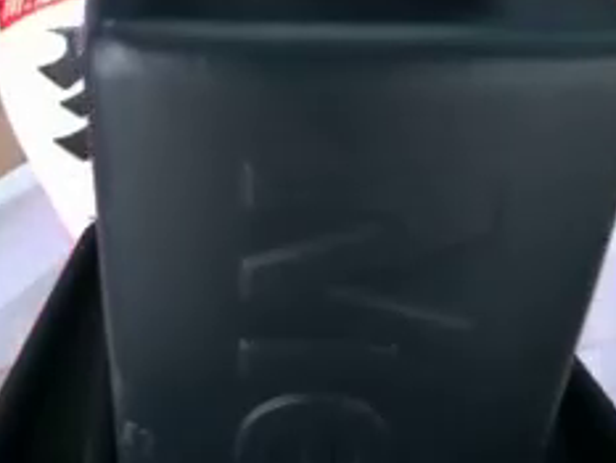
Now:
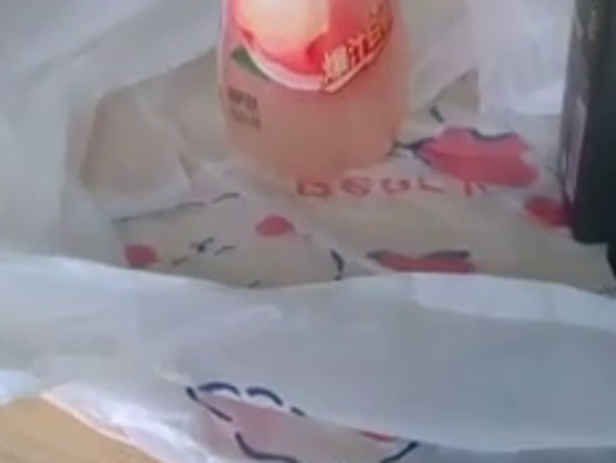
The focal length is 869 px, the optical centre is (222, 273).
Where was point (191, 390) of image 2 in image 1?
out of view
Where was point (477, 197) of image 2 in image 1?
out of view
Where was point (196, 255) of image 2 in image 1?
out of view
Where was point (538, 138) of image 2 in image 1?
hidden
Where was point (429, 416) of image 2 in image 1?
out of view
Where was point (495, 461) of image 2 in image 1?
out of view
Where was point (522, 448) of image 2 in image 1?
out of view
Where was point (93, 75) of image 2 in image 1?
out of view
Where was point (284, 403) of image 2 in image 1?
out of view
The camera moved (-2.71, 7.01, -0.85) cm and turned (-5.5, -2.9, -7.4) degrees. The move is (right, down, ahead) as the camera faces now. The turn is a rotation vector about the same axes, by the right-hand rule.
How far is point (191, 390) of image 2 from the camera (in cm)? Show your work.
Same point in image 1: out of view, so can't triangulate
Depth ≈ 20.3 cm
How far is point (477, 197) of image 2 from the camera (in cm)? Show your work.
Same point in image 1: out of view, so can't triangulate
Depth ≈ 29.6 cm
